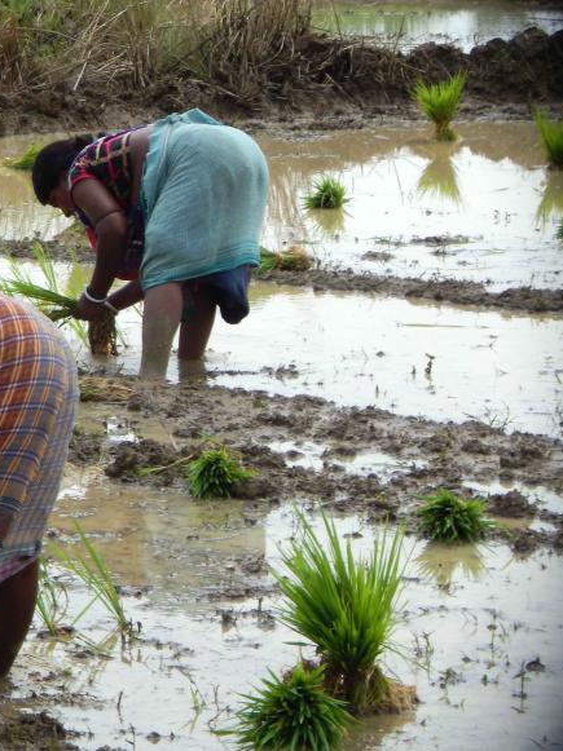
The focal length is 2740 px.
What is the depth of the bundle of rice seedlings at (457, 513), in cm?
728.5
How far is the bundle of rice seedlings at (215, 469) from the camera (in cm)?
810.9
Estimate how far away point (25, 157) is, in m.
19.531
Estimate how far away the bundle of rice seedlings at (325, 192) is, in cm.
1643.7
